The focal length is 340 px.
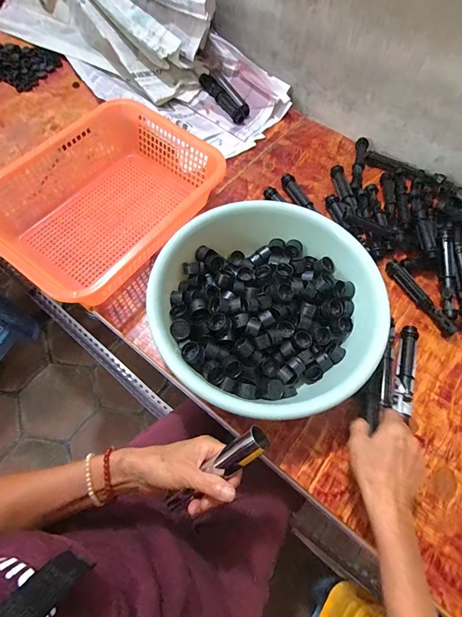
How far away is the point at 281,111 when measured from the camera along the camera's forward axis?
724 mm

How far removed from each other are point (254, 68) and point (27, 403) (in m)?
1.125

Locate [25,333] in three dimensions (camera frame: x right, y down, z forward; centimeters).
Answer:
(-67.0, 8.2, 111.7)

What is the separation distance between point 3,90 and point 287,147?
1.952 feet

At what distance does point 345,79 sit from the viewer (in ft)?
2.149

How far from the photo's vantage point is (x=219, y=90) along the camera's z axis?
0.733 m

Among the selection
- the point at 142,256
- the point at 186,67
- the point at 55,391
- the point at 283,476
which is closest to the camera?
the point at 283,476

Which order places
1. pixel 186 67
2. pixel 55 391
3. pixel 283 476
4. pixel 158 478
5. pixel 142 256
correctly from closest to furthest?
pixel 158 478 → pixel 283 476 → pixel 142 256 → pixel 186 67 → pixel 55 391

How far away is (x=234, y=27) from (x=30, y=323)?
100.1 centimetres

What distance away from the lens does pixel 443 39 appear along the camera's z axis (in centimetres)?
52.3

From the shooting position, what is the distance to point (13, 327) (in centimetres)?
107.6

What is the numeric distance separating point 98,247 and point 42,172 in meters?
0.156

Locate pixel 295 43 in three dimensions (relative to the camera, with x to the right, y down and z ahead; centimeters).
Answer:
(12.4, -50.9, 65.9)

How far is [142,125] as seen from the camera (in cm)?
60.8

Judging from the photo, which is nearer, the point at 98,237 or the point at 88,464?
the point at 88,464

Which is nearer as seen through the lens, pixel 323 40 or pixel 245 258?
pixel 245 258

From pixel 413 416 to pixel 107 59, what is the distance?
0.901m

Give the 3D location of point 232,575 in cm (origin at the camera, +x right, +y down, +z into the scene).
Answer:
(0.2, 36.9, 47.4)

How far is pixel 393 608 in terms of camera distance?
11.48 inches

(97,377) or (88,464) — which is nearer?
(88,464)

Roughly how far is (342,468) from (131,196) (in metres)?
0.539

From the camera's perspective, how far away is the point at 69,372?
1136mm

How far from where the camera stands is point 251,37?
27.58 inches
